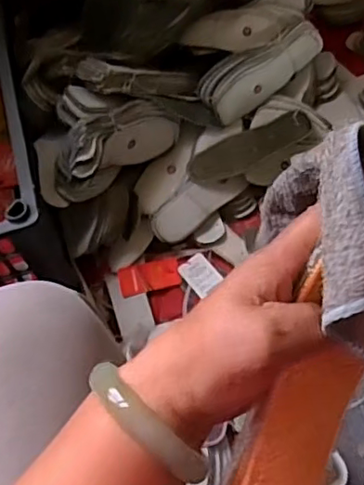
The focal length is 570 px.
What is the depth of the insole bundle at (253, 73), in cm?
98.3
